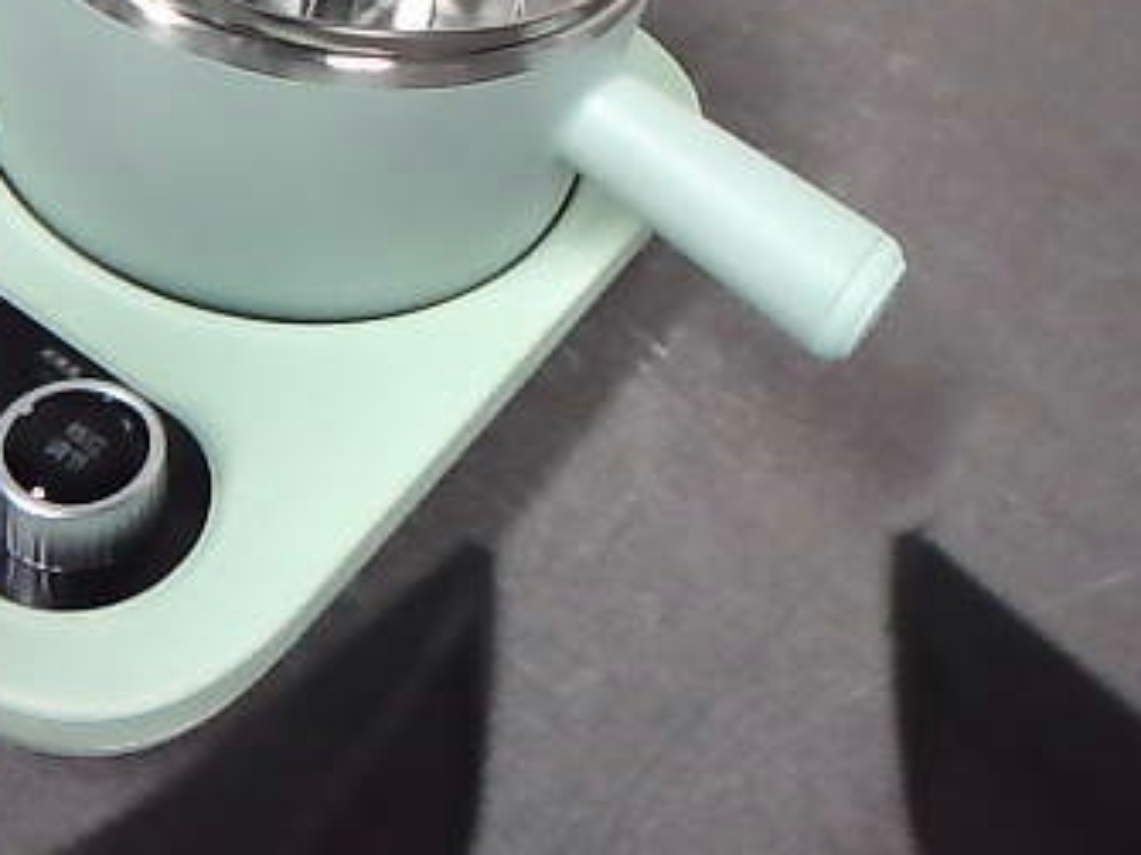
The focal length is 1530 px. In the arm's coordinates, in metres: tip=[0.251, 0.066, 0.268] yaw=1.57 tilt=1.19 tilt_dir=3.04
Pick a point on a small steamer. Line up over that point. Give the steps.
Small steamer: pixel (274, 110)
Spot straight below the gripper: below the picture
Offset right in the picture ≈ -0.057 m
Offset up in the picture ≈ 0.167 m
Picture right, in the arm's axes = (cos(yaw), sin(yaw)) = (cos(1.57), sin(1.57)) = (0.001, 1.000)
Picture up, in the arm's axes = (-sin(yaw), cos(yaw)) = (-1.000, 0.001)
Move = offset right × picture right + offset up × picture up = -0.057 × (0.001, 1.000) + 0.167 × (-1.000, 0.001) = (-0.167, -0.057) m
Target = tip + move = (0.251, 0.066) + (-0.167, -0.057) = (0.084, 0.009) m
Length of the move = √((-0.167)² + (-0.057)²) = 0.176 m
Lined up before moving (within 0.02 m)? 0.176 ≥ 0.02, so no
